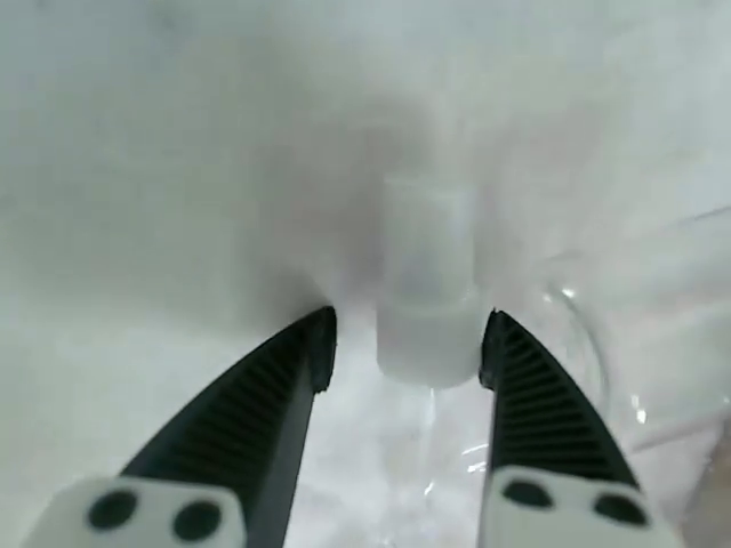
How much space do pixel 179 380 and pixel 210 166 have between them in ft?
0.181

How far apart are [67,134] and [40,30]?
0.77 inches

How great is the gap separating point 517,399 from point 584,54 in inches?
3.12

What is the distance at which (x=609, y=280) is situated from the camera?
0.476 ft

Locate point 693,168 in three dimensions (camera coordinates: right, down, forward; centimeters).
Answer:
(8.3, -2.8, 13.4)

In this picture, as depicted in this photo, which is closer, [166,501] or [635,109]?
[166,501]

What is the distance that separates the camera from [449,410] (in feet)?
0.534

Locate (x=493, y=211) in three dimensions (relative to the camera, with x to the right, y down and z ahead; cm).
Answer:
(3.0, -1.6, 13.0)

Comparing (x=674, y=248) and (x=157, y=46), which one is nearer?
(x=157, y=46)

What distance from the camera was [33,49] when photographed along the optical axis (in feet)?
0.321

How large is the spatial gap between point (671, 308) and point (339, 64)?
0.386 feet

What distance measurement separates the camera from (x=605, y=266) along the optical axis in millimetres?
143

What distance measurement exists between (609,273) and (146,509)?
0.125m

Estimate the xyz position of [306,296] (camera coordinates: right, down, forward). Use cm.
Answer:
(-1.7, 0.6, 13.0)

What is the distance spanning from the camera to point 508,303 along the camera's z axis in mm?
143

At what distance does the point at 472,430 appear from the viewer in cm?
16.8

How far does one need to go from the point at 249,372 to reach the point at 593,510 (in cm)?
6.8

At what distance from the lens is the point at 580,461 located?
0.084 metres

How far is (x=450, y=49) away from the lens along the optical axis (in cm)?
11.3

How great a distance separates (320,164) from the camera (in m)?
0.117
